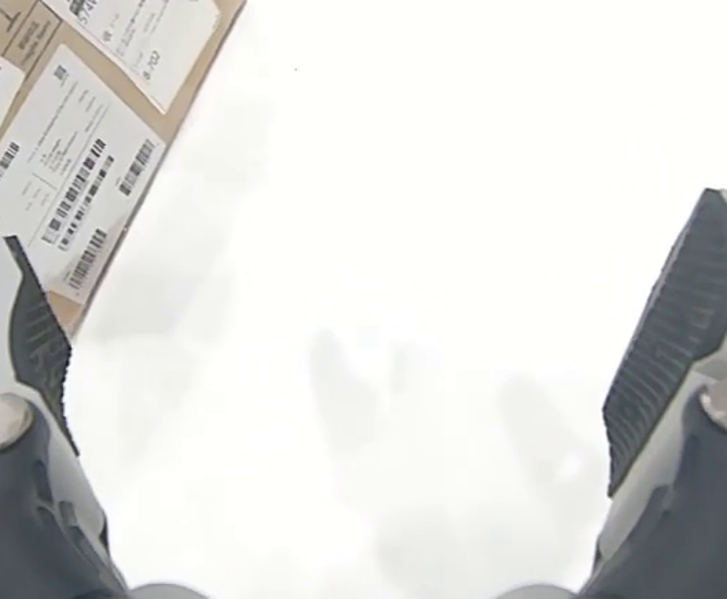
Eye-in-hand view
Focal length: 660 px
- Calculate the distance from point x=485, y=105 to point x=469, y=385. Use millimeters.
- approximately 138 millimetres
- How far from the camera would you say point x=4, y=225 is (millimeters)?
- approximately 300 millimetres
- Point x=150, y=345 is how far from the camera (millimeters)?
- approximately 353 millimetres
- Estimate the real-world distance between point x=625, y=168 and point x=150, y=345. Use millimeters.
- approximately 250 millimetres
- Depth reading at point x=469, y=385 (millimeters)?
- approximately 301 millimetres
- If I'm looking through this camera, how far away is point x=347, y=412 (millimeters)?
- approximately 315 millimetres
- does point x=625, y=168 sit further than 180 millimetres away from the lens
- yes
